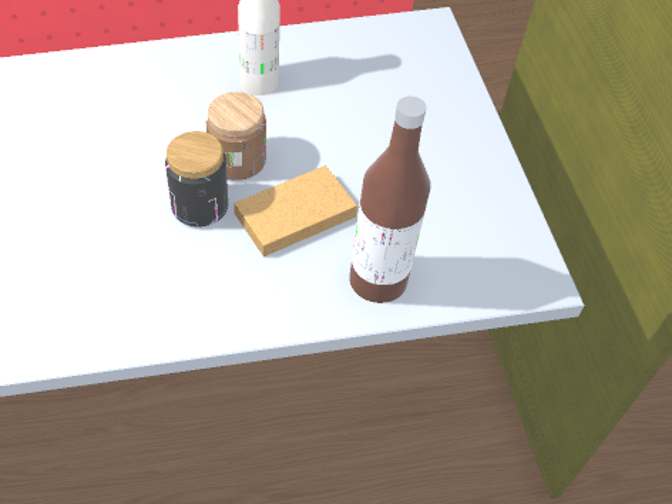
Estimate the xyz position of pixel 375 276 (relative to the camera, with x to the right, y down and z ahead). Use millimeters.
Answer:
(48, 31, 1068)

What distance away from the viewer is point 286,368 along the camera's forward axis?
1.845 m

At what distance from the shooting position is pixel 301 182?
1.194m

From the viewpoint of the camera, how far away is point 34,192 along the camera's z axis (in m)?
1.186

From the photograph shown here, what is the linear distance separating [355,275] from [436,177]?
0.777 ft

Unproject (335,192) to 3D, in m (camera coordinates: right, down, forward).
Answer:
(-0.002, -0.081, 1.187)

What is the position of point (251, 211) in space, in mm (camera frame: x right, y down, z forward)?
(-114, -55, 1157)

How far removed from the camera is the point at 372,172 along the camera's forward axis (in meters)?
0.969

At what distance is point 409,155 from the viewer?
36.69 inches

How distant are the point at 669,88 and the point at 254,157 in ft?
1.804

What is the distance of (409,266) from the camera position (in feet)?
3.531

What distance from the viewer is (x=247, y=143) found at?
116.3cm

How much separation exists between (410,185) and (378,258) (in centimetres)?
12.1

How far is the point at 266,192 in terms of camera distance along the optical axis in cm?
117.9

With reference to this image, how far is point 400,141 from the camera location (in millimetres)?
917
